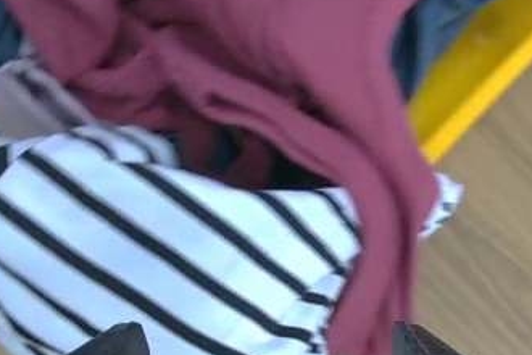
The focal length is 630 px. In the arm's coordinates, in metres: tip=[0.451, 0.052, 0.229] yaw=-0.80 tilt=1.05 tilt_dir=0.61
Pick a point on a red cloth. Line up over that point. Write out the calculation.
Red cloth: at (194, 8)
Spot straight below the gripper: (214, 345)
Gap right in the picture ≈ -0.008 m
Gap up in the picture ≈ 0.144 m
Picture right, in the arm's axes = (cos(yaw), sin(yaw)) = (cos(-0.80), sin(-0.80)) = (0.697, -0.717)
Picture up, in the arm's axes = (-sin(yaw), cos(yaw)) = (0.717, 0.697)
Move = gap right × picture right + gap up × picture up = -0.008 × (0.697, -0.717) + 0.144 × (0.717, 0.697) = (0.098, 0.106) m
Goal = tip + move = (0.451, 0.052) + (0.098, 0.106) = (0.549, 0.158) m
Distance to move = √(0.098² + 0.106²) = 0.144 m
Lined up before moving (within 0.02 m)? 0.144 ≥ 0.02, so no
